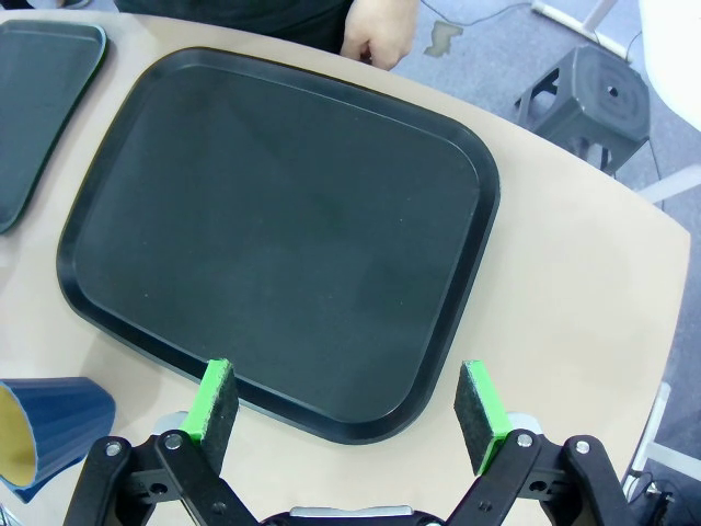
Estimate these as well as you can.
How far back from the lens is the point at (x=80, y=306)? Roughly 29.0 centimetres
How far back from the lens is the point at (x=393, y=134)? Roughly 31.3 centimetres
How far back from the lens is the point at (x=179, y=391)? Roughly 29.6 centimetres
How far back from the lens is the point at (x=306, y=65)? Roughly 32.6 centimetres
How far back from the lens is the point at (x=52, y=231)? Roughly 31.1 centimetres
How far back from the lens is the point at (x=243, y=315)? Roughly 29.8 centimetres
